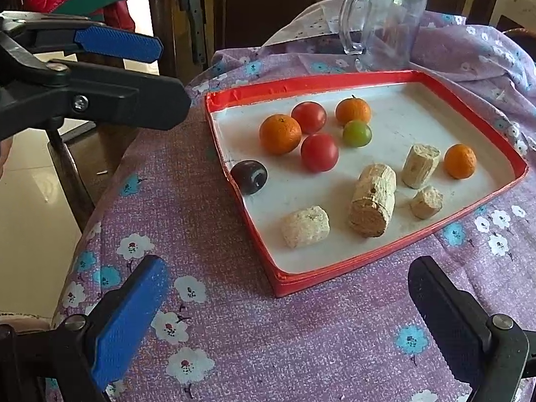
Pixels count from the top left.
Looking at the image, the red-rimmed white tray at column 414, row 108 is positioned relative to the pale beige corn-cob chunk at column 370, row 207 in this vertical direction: up.
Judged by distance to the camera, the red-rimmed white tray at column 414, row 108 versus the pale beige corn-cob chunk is farther.
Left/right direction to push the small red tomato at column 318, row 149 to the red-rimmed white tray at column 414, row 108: right.
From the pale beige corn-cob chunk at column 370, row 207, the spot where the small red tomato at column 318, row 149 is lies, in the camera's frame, 31 mm left, 42 mm up and 46 mm forward.
